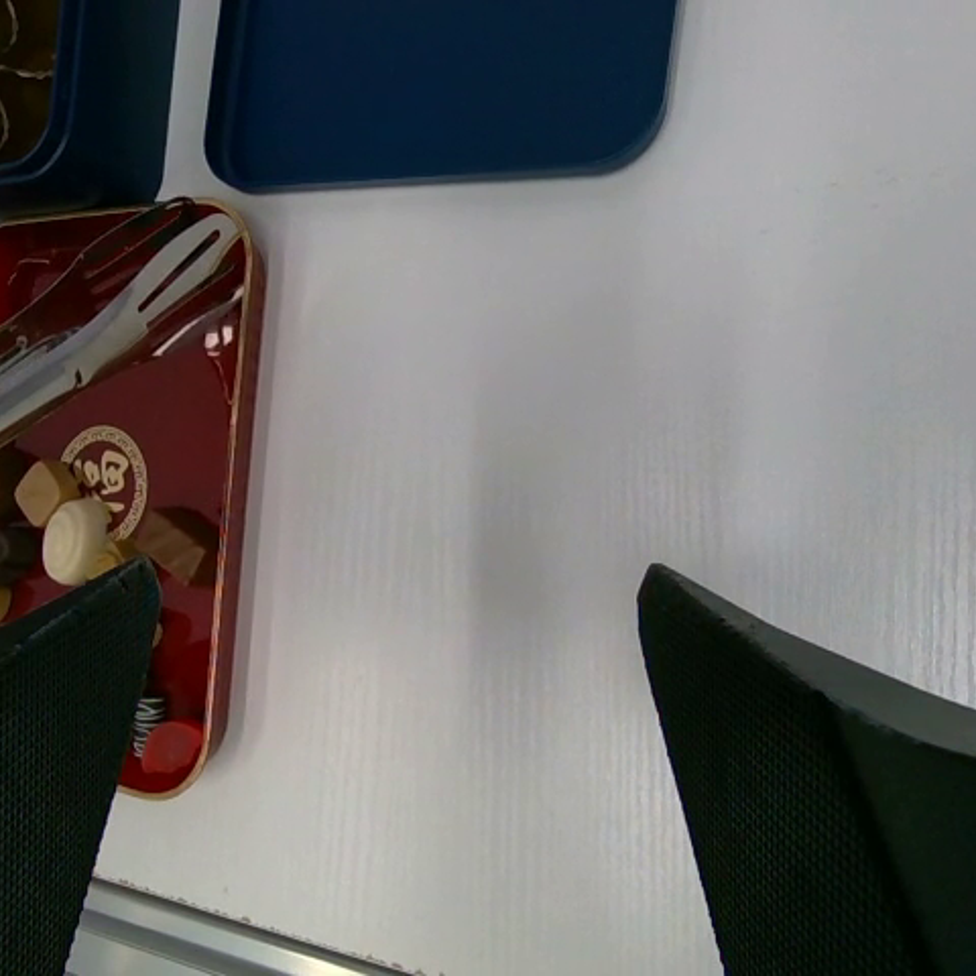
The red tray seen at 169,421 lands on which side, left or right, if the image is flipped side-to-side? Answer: Right
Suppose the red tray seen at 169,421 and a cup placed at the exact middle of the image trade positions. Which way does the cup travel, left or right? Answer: Left
